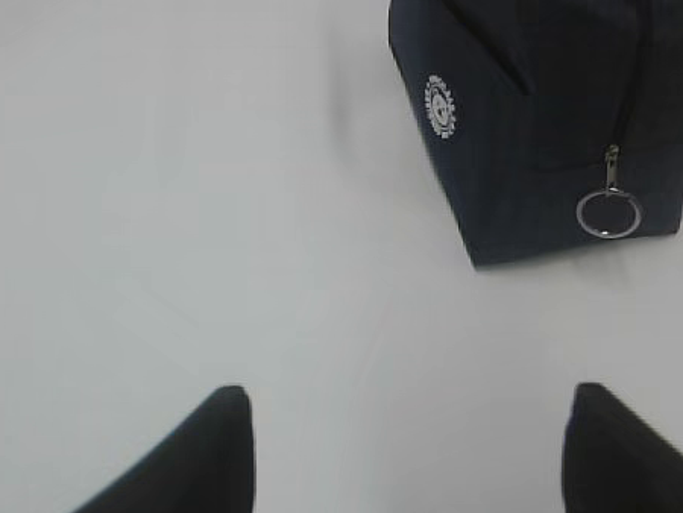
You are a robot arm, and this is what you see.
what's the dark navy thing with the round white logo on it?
a zippered fabric bag
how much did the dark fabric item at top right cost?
Can't tell, the photo doesn't show its price.
Which one is more in the foreground, the point at <676, 495> or the bag @ <560, 69>?
The point at <676, 495>.
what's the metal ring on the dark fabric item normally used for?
It's a pull for opening and closing the zipper.
